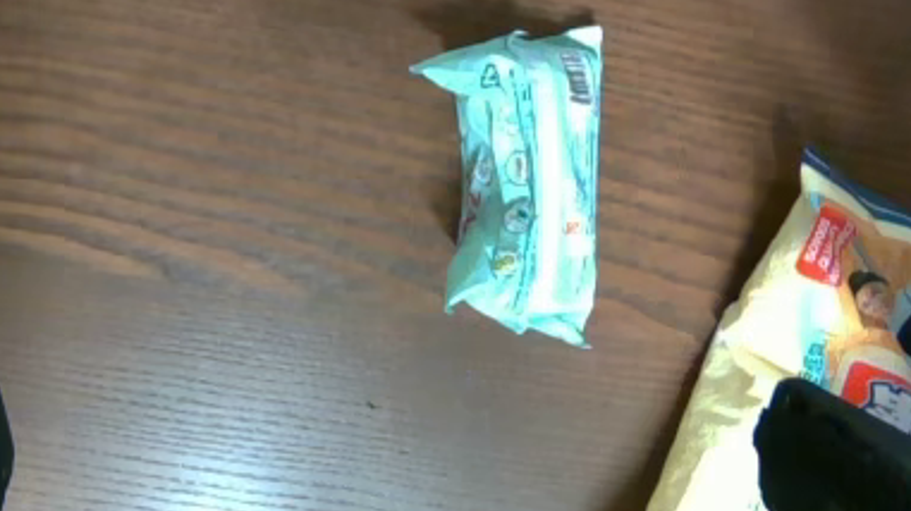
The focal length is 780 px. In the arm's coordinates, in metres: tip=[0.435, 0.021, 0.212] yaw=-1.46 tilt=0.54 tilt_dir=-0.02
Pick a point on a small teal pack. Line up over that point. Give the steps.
Small teal pack: at (522, 79)
Where the gripper would land: (331, 279)
Offset right in the picture ≈ 0.067 m
Offset up in the picture ≈ 0.075 m
Picture right, in the arm's axes = (cos(yaw), sin(yaw)) = (cos(-1.46), sin(-1.46)) = (0.111, -0.994)
Picture up, in the arm's axes = (-sin(yaw), cos(yaw)) = (0.994, 0.111)
Move = offset right * picture right + offset up * picture up = 0.067 * (0.111, -0.994) + 0.075 * (0.994, 0.111) = (0.082, -0.058) m
Target = tip + move = (0.435, 0.021) + (0.082, -0.058) = (0.517, -0.037) m
Length of the move = sqrt(0.082^2 + (-0.058)^2) = 0.100 m
Lined up to begin with (within 0.02 m)? 0.100 >= 0.02, so no
